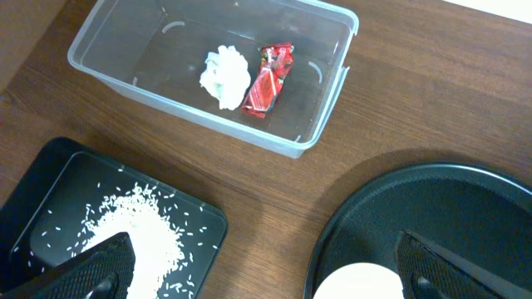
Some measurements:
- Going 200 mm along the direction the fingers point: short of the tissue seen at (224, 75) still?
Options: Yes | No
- Yes
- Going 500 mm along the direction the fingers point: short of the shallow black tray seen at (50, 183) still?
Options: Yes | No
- No
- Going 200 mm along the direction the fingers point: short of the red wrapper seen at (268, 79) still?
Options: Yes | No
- Yes
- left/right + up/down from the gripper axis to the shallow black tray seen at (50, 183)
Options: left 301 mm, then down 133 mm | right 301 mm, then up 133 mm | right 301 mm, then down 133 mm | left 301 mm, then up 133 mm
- left 301 mm, then down 133 mm
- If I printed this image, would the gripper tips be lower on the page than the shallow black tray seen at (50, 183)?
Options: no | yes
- yes
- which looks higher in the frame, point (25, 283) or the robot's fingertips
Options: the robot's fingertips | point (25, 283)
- the robot's fingertips
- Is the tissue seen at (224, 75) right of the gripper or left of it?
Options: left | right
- left
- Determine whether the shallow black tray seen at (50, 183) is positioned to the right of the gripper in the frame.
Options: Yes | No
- No
